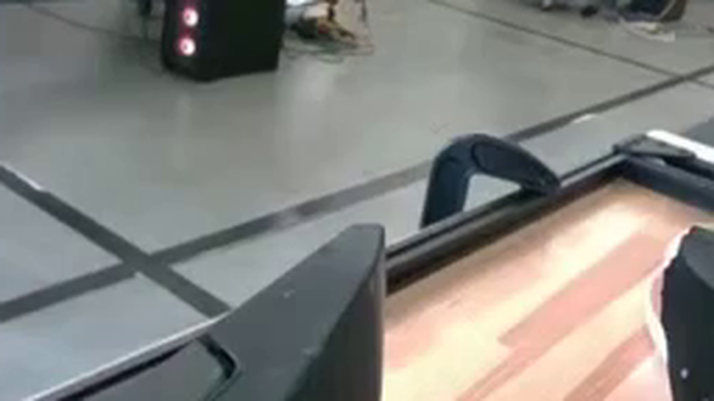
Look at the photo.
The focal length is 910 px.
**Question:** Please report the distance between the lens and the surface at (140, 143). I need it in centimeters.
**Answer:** 318.0 cm.

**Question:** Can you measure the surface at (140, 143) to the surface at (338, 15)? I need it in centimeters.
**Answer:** 202.9 cm.

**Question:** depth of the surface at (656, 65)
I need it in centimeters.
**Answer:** 471.1 cm.

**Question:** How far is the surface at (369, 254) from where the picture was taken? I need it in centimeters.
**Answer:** 9.8 cm.

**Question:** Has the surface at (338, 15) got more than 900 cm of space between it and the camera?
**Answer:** No.

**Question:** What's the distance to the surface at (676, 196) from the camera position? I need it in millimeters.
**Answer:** 779 mm.

